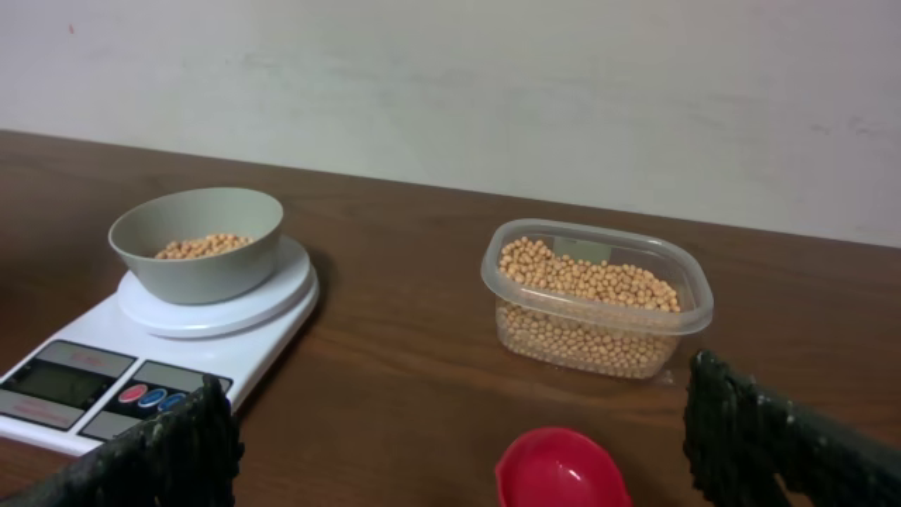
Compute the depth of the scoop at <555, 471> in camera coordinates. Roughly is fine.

About 25 centimeters.

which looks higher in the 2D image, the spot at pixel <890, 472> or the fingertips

The fingertips.

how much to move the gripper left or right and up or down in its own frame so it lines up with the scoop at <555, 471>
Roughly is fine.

6 centimeters to the right, 15 centimeters down.

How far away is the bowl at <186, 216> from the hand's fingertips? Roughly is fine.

About 37 centimeters.

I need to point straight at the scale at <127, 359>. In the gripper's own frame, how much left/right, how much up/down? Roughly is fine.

21 centimeters to the left, 12 centimeters down.

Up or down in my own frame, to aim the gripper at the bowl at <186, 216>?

Down.

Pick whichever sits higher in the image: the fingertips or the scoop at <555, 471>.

The fingertips.

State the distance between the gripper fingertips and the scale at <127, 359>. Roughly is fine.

About 30 centimeters.

